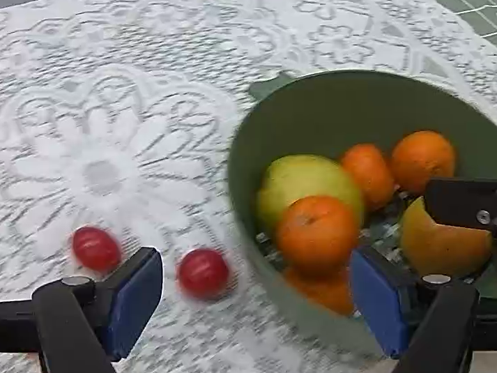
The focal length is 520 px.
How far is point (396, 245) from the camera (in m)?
0.352
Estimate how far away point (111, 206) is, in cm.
35.4
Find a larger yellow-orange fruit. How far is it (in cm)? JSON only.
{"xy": [441, 244], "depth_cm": 29.8}
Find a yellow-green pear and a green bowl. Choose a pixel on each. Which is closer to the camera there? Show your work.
Yellow-green pear: pixel (302, 181), depth ≈ 31.0 cm
Green bowl: pixel (323, 100), depth ≈ 35.2 cm
Compare the depths: 31.0 < 35.2
Answer: yellow-green pear
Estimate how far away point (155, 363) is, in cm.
28.0
